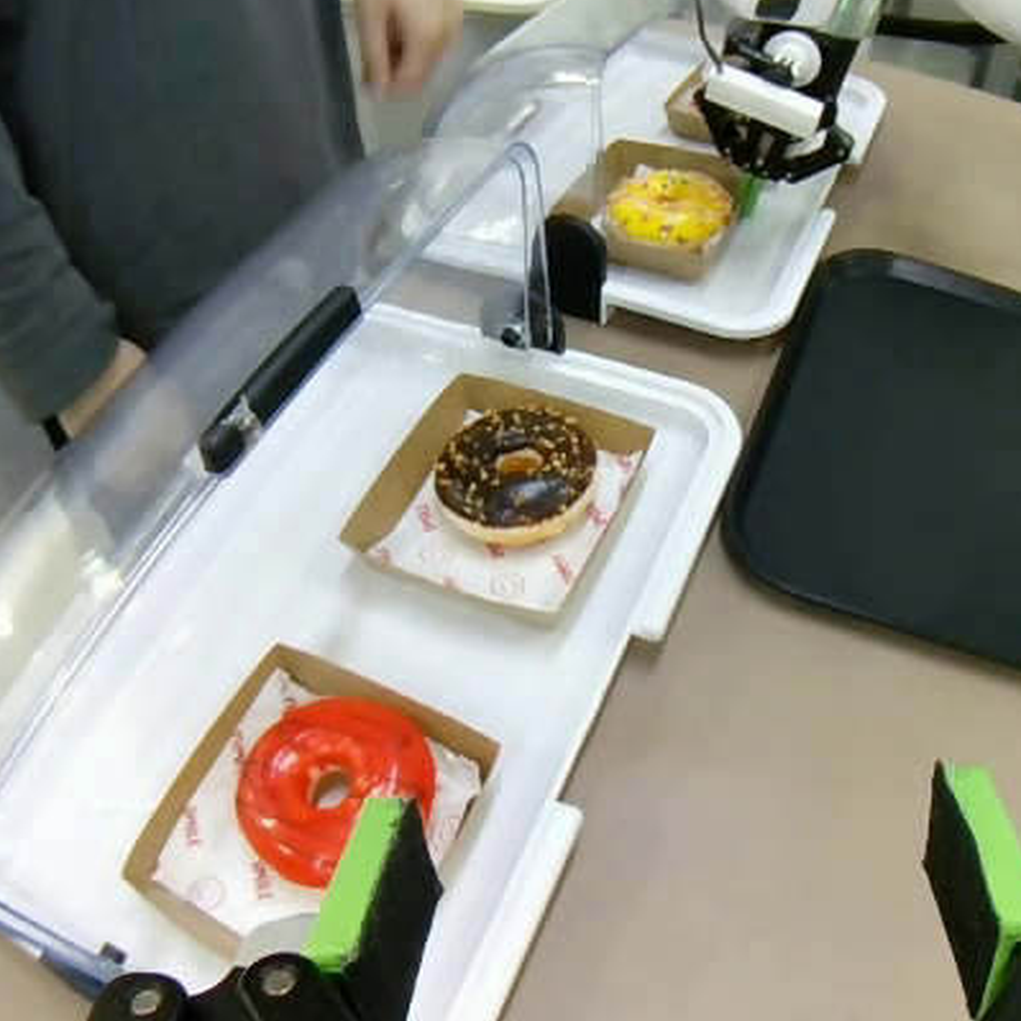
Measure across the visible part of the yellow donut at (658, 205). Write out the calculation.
Actual span ≈ 9.6 cm
Edges: (607, 208), (733, 208)
Apparent span = 733 - 607 = 126 px
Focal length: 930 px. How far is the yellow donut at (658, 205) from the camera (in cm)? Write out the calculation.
Depth = focal length · actual span / apparent span = 930 · 9.6 / 126 = 70.9 cm
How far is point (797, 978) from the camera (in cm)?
37.9
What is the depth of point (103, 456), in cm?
32.2
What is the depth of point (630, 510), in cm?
52.6
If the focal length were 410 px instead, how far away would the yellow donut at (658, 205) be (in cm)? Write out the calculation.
Depth = focal length · actual span / apparent span = 410 · 9.6 / 126 = 31.2 cm
